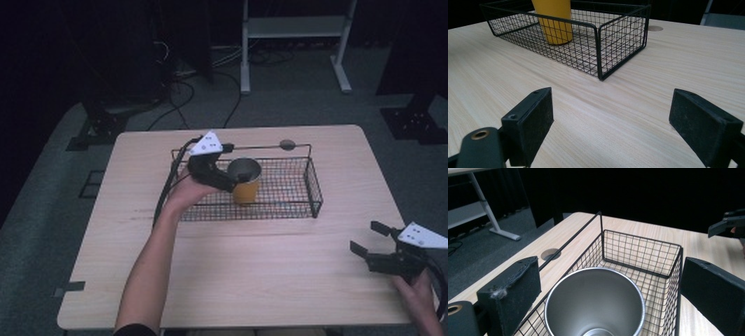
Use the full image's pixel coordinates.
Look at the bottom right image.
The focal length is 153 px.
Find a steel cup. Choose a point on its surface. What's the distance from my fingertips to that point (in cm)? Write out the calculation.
Where the fingertips would meet: at (609, 261), depth ≈ 11.4 cm
Steel cup: at (595, 302), depth ≈ 18.7 cm
Forward = object depth - fingertip depth = 18.7 - 11.4 = 7.3 cm
Right of the fingertips ≈ -1.1 cm
Down from the fingertips ≈ 5.5 cm
Straight-line distance = √(forward² + right² + down²) = √(7.3² + (-1.1)² + 5.5²) = 9.2 cm
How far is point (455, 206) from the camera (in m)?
1.62
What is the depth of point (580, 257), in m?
0.25
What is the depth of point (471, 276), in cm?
128.6
